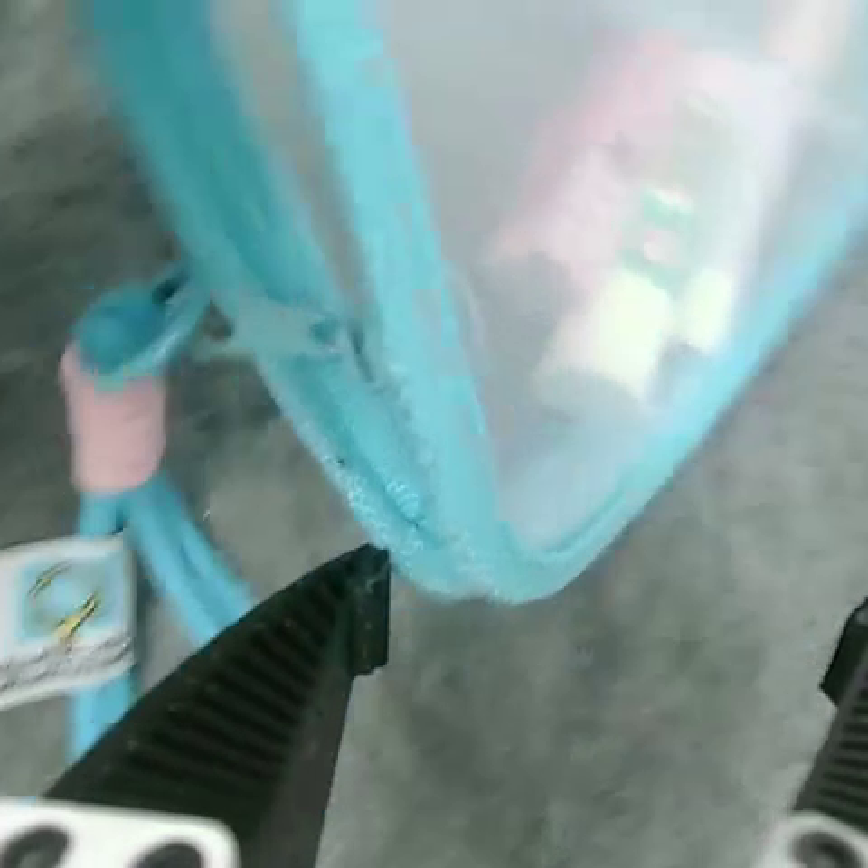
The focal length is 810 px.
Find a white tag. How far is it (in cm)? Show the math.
Pixel: (49, 604)
Edges: (37, 542), (57, 693)
Apparent span = √((57 - 37)² + (693 - 542)²) = 152 px
Physical span ≈ 3.0 cm
Distance = focal length × physical span / apparent span = 810 × 3.0 / 152 = 16.0 cm
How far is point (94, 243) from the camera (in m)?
0.171
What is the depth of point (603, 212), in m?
0.211
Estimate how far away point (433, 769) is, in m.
0.186
